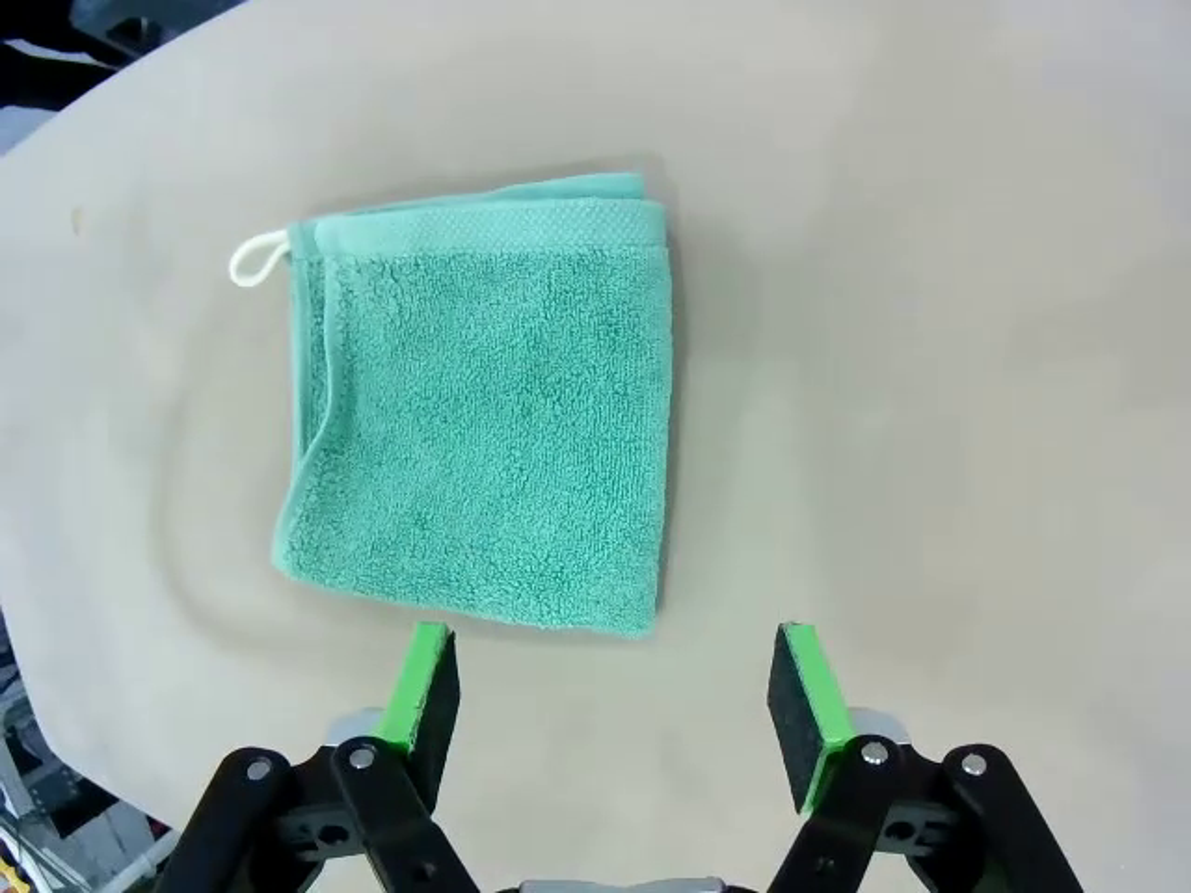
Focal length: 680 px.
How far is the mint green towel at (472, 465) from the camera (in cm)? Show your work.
Actual span ≈ 17.1 cm
Edges: (465, 612), (485, 194)
Apparent span = √((485 − 465)² + (612 − 194)²) = 418 px
Distance from the camera = focal length × actual span / apparent span = 680 × 17.1 / 418 = 27.8 cm
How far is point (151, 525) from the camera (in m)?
0.375
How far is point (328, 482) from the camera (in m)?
0.280
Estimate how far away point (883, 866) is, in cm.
28.1
